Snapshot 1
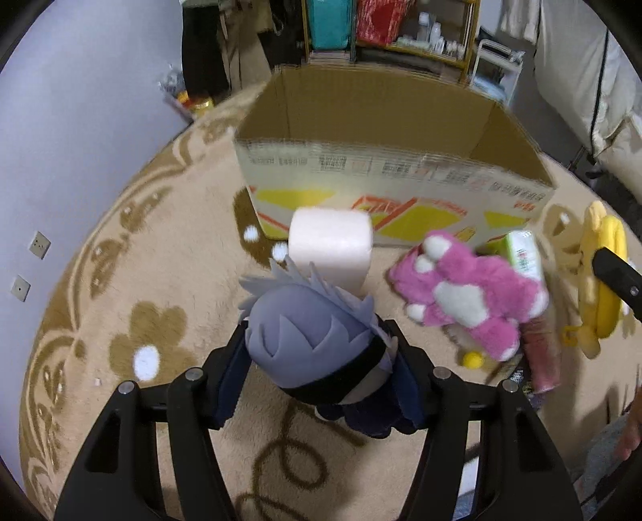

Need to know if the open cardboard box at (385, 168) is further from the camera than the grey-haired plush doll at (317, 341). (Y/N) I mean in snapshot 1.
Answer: Y
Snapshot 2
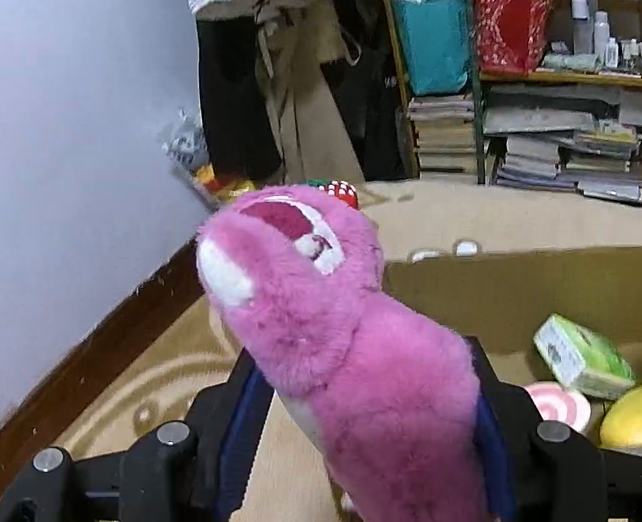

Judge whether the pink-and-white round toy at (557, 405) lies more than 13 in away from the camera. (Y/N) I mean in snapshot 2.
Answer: N
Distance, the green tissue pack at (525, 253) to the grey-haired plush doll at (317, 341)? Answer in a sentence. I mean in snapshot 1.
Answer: It's about 7 in.
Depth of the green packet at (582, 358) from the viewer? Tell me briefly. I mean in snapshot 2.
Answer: About 9 in.
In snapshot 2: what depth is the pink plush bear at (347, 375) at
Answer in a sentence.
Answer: It's roughly 3 in from the lens.
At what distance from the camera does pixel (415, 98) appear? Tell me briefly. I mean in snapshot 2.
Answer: Somewhere near 42 in.
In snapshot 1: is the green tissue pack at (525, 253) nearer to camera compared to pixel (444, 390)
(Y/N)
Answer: N
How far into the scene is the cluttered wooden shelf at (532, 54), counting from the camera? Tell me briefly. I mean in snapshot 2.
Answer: Around 35 in.
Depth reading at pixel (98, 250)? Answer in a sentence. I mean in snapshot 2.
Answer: I'd estimate 43 in.
